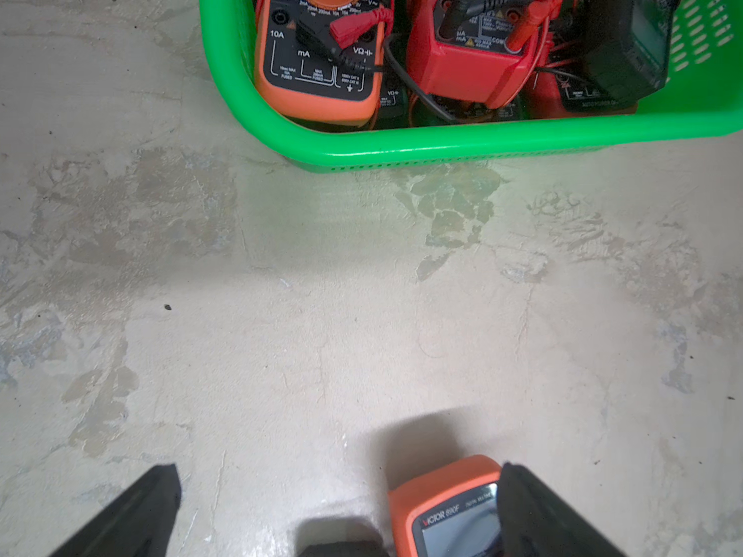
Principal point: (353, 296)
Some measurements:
Work out the vector from the gripper's fingertips to the orange Victor multimeter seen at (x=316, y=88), giving x, y, z in centimetres along the camera axes x forward, y left, z up.
(8.9, 1.4, 15.5)

